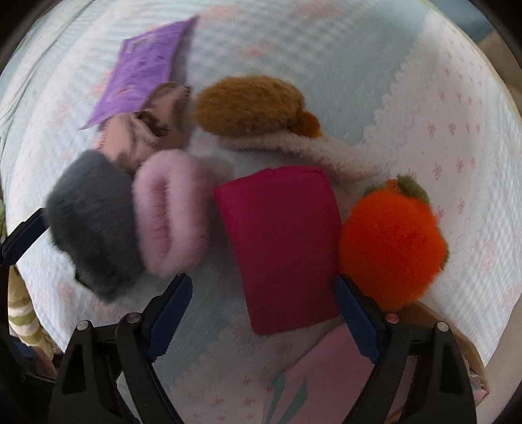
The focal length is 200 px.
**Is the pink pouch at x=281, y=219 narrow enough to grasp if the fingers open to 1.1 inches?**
no

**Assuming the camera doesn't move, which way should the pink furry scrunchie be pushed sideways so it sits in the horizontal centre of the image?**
right

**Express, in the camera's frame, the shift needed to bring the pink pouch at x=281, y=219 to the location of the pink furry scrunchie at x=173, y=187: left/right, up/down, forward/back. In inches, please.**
left 2.1 inches, then up 0.6 inches, then forward 0.2 inches

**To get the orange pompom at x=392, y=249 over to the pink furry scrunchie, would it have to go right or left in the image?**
left

